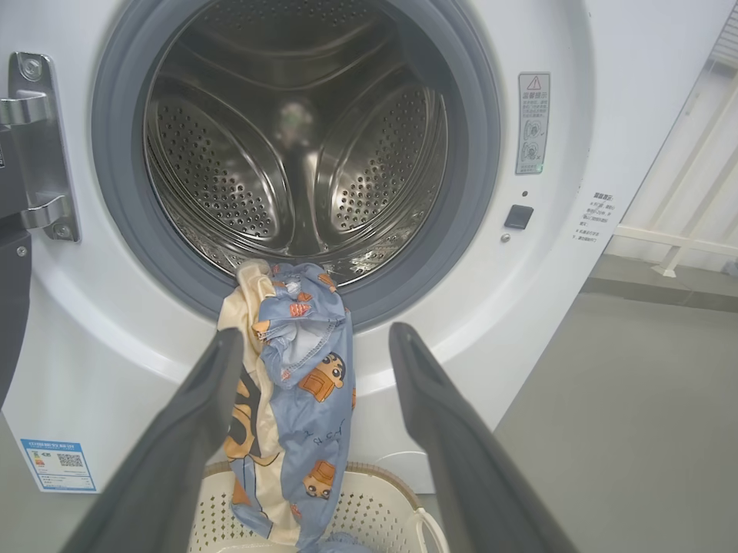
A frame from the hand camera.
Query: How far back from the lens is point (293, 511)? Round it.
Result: Approximately 42 cm.
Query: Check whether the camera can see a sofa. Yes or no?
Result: No.
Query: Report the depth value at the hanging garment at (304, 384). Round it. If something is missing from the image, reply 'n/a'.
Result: Approximately 37 cm.
